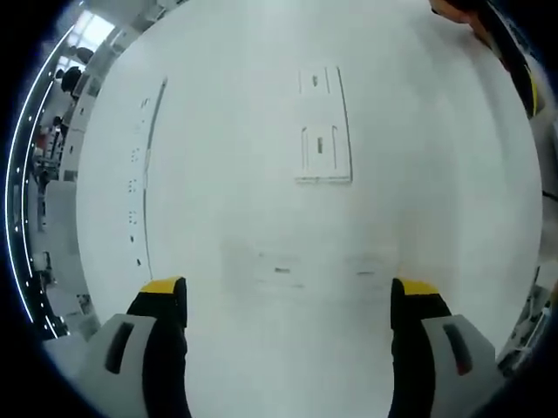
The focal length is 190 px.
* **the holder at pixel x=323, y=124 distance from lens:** 14 cm
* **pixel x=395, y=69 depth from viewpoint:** 12 cm
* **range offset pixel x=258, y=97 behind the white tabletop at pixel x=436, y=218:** 4 cm
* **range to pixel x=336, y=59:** 13 cm
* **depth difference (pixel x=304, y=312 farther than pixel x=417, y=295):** 7 cm
